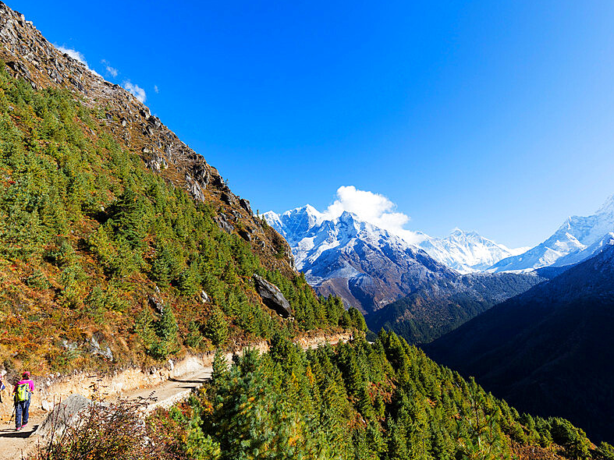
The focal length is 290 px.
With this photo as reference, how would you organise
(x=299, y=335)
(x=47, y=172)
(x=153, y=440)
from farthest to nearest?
(x=299, y=335), (x=47, y=172), (x=153, y=440)

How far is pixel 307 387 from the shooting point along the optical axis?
25884 millimetres

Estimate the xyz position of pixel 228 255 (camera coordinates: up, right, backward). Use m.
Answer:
(-4.53, -14.16, -49.76)

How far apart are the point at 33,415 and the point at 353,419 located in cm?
2986

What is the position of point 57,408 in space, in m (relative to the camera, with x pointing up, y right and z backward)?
(-5.60, -7.88, -8.40)

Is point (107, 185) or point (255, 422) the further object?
point (107, 185)

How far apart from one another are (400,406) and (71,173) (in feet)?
164

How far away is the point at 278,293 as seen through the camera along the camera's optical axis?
53013mm

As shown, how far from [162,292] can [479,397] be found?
81.6 metres

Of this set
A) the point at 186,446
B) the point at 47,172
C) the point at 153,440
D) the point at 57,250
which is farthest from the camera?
the point at 47,172

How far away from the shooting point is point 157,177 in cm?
5535

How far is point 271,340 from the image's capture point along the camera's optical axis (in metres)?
38.7

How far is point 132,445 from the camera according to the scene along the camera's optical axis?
6.27m

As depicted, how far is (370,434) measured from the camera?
31.4m

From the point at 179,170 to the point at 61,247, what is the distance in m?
55.6

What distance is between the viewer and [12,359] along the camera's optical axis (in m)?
13.2

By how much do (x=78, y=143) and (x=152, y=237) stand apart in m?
19.1

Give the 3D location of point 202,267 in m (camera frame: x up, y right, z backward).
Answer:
(-5.11, -14.59, -38.26)

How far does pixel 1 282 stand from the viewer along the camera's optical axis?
15363 millimetres

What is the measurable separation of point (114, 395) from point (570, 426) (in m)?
97.7

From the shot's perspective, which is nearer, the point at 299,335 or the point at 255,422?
the point at 255,422

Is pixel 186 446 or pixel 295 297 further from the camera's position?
pixel 295 297

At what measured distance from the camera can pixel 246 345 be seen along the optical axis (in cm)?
3420
